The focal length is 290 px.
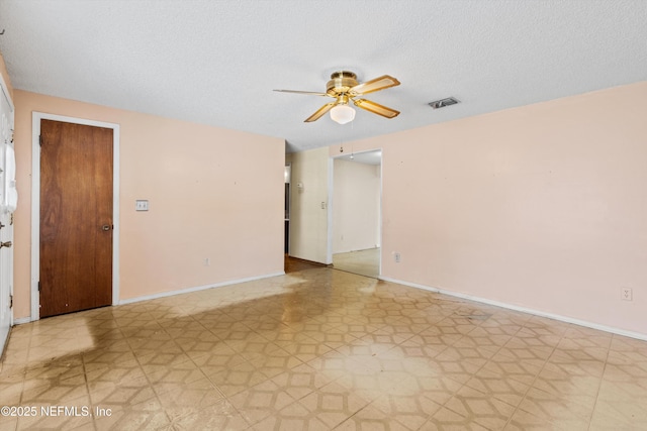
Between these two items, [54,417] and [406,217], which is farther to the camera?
[406,217]

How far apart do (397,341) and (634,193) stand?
268 centimetres

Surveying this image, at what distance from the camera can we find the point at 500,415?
1719 millimetres

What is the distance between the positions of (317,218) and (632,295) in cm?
453

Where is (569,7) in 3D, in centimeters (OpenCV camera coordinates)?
(148, -125, 177)

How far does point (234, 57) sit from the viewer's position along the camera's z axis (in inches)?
93.0

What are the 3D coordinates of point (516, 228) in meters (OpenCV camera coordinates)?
(2.31, 0.16, 3.54)

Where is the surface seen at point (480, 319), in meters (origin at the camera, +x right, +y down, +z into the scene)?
(1.72, 1.14, 3.22)

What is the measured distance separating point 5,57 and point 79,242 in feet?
6.20

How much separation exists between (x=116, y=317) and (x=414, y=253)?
12.8 feet

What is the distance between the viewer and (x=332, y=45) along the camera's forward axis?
7.19ft

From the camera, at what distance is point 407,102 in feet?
11.1

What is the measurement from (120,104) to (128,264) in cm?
194

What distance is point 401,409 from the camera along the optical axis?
1.77 meters

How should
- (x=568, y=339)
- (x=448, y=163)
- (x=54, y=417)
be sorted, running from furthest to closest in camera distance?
1. (x=448, y=163)
2. (x=568, y=339)
3. (x=54, y=417)

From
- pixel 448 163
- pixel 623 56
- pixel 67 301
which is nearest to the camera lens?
pixel 623 56

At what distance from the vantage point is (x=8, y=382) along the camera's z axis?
6.61 feet

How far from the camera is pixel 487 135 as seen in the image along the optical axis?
3.75 metres

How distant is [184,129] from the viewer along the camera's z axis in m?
4.12

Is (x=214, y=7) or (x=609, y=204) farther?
(x=609, y=204)

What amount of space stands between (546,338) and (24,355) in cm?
451

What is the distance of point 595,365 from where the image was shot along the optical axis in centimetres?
229
